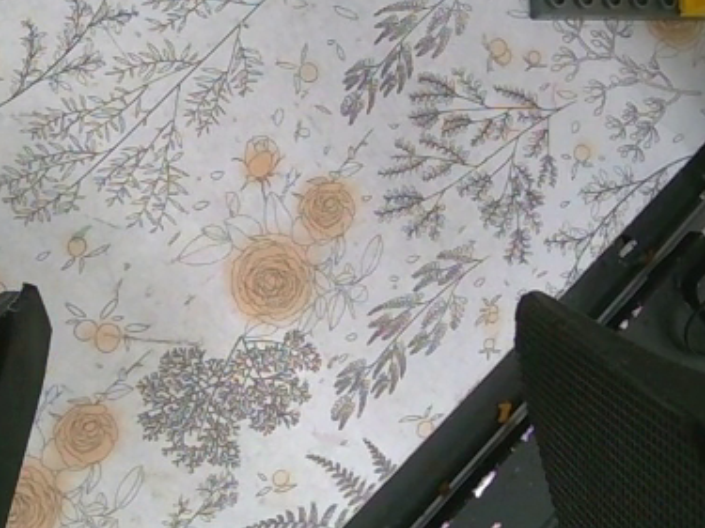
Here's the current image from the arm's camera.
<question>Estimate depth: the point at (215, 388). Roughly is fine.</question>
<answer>approximately 366 millimeters</answer>
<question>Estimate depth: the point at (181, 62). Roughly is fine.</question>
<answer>approximately 356 millimeters</answer>
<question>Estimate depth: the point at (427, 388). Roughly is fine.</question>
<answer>approximately 399 millimeters</answer>
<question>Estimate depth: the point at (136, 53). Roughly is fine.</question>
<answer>approximately 349 millimeters</answer>
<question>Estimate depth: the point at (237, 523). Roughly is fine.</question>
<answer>approximately 372 millimeters</answer>
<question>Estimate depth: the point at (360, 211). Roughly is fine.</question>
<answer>approximately 385 millimeters</answer>
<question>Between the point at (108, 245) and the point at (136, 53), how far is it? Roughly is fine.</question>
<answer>approximately 86 millimeters</answer>
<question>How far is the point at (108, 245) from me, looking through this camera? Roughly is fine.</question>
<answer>approximately 349 millimeters</answer>
